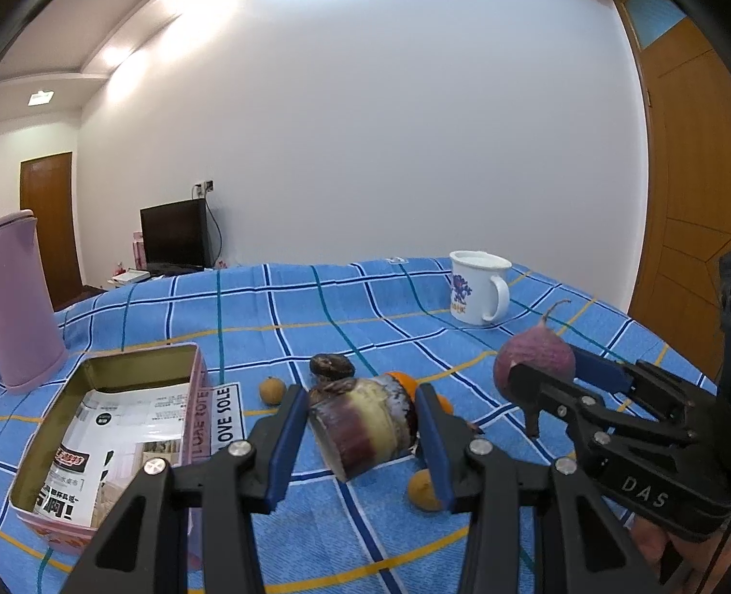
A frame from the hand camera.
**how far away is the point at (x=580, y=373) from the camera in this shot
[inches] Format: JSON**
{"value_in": 5.7}

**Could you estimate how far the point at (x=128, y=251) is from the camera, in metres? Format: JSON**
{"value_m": 2.103}

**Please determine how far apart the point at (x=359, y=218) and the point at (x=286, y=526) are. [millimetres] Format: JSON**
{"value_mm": 1366}

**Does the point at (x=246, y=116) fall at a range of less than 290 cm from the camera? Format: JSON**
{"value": true}

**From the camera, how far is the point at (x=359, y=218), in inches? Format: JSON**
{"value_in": 55.0}

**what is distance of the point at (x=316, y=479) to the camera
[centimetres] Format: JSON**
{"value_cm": 17.0}

